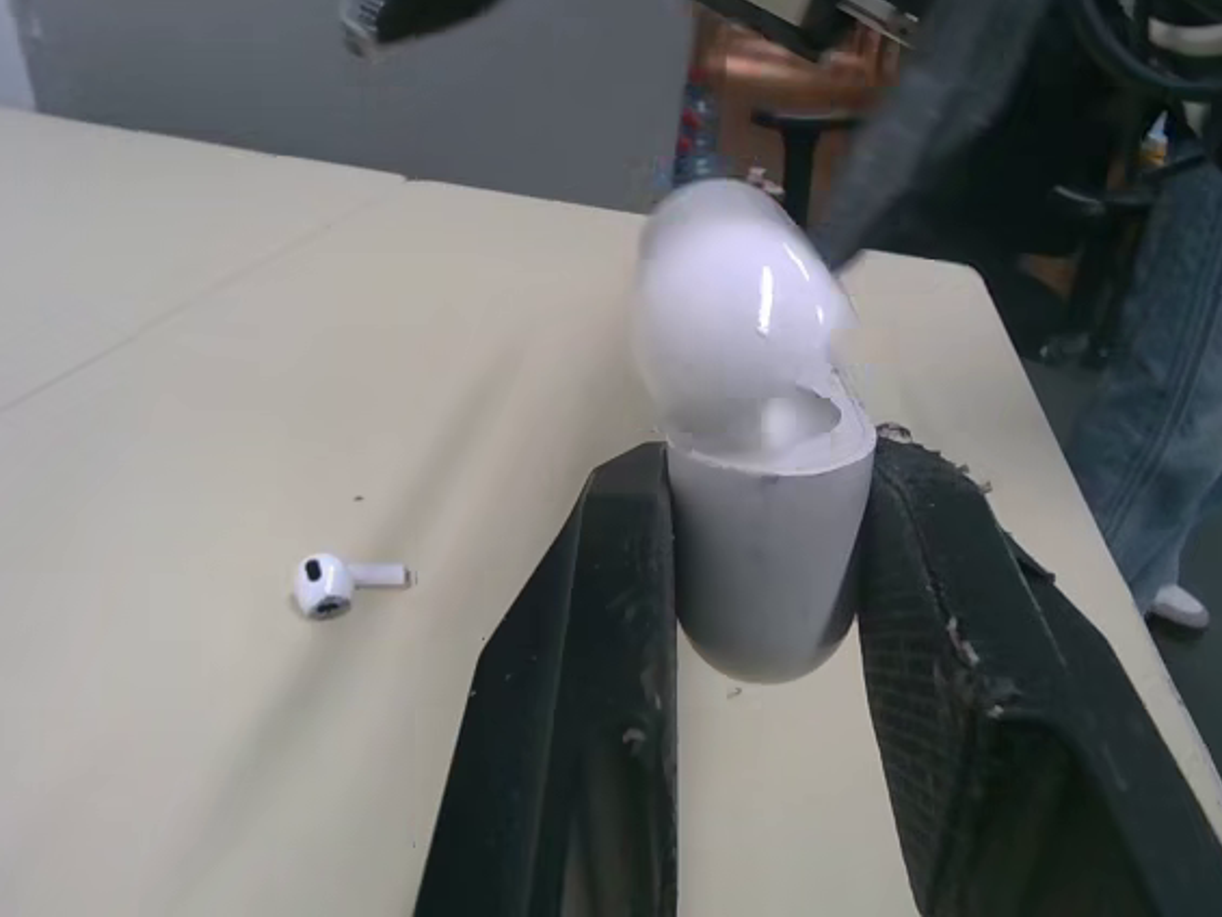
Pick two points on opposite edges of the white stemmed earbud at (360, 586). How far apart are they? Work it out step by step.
Actual size ≈ 3.0 cm
Edge pixels: (295, 586), (409, 586)
Apparent size = 409 - 295 = 114 px
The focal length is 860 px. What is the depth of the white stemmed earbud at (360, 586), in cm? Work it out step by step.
Depth = focal length * actual size / apparent size = 860 * 3.0 / 114 = 22.6 cm
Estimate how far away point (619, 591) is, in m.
0.068
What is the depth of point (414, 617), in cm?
23.0
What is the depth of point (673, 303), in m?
0.077
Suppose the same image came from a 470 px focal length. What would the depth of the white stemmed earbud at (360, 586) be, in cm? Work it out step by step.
Depth = focal length * actual size / apparent size = 470 * 3.0 / 114 = 12.4 cm
